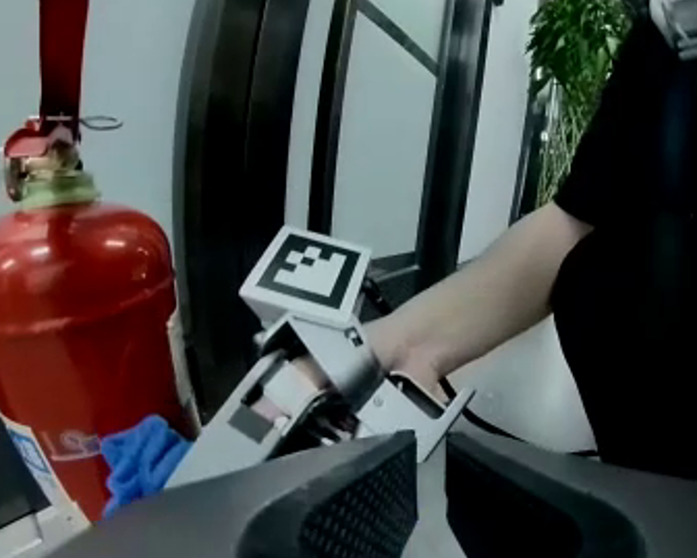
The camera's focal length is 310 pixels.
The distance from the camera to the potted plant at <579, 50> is 103.3 centimetres.
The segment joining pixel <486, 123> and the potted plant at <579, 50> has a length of 63.9 centimetres.
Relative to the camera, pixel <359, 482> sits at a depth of 7.2 centimetres.
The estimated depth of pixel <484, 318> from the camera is 23.6 centimetres.
